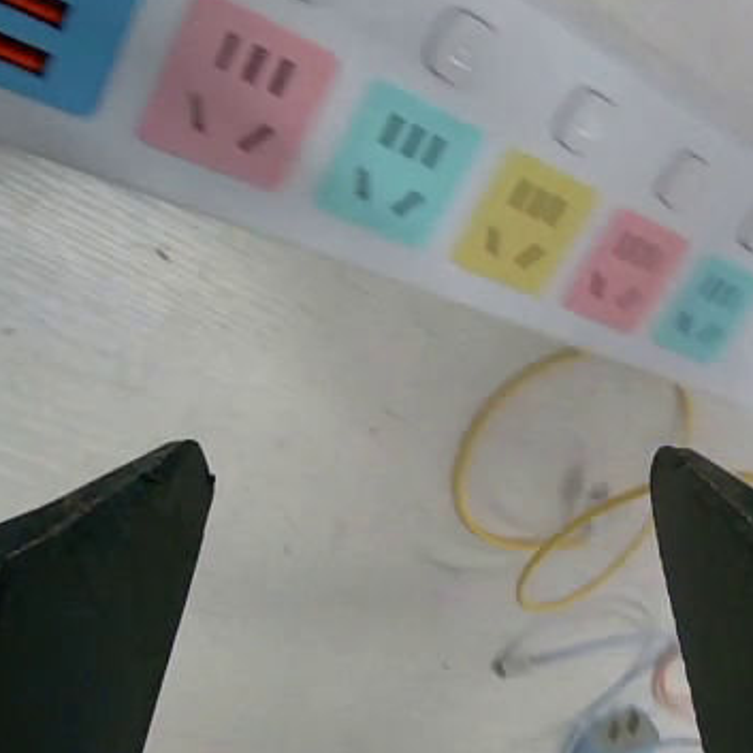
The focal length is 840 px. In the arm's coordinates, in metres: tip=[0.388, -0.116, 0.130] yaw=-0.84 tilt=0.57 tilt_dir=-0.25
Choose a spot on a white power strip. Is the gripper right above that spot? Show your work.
White power strip: at (227, 33)
Where the gripper would land: (253, 242)
Error right in the picture ≈ -0.006 m
Error up in the picture ≈ 0.061 m
Picture right, in the arm's axes = (cos(yaw), sin(yaw)) = (cos(-0.84), sin(-0.84)) = (0.667, -0.745)
Picture up, in the arm's axes = (-sin(yaw), cos(yaw)) = (0.745, 0.667)
Move = error right × picture right + error up × picture up = -0.006 × (0.667, -0.745) + 0.061 × (0.745, 0.667) = (0.041, 0.045) m
New position = tip + move = (0.388, -0.116) + (0.041, 0.045) = (0.429, -0.071) m
Length of the move = √(0.041² + 0.045²) = 0.061 m
Lined up (within 0.02 m)? 0.061 ≥ 0.02, so no
